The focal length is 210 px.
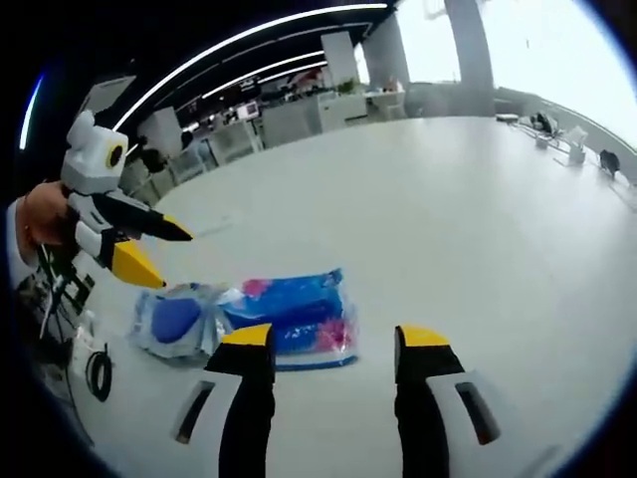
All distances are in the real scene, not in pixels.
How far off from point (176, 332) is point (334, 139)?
71.7 centimetres

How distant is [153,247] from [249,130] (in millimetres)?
2228

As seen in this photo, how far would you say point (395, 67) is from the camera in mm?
3369

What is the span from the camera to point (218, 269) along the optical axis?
0.969 feet

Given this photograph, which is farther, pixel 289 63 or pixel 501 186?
pixel 289 63

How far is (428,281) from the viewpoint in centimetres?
20.1

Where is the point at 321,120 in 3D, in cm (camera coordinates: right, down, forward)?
(-5.3, -77.4, 131.9)

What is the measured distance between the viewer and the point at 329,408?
0.13m

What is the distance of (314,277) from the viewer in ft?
0.77

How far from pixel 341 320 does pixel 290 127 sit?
147.9cm

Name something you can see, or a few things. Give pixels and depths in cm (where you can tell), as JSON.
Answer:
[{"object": "tissue pack", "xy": [294, 311], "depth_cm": 17.3}, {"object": "black cable coil", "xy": [98, 373]}]

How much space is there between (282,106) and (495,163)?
141.9 cm

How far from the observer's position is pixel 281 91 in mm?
4362

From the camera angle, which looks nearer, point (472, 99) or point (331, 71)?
point (472, 99)

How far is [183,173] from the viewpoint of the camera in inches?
94.29

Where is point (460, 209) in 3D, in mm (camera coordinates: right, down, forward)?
(195, -35, 271)

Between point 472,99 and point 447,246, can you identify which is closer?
point 447,246

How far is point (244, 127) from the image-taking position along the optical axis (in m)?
2.16
